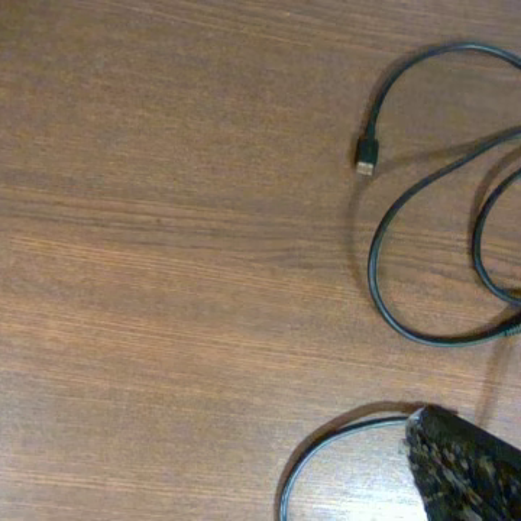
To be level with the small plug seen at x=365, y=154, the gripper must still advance 27.7 cm.
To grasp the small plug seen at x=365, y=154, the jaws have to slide right.
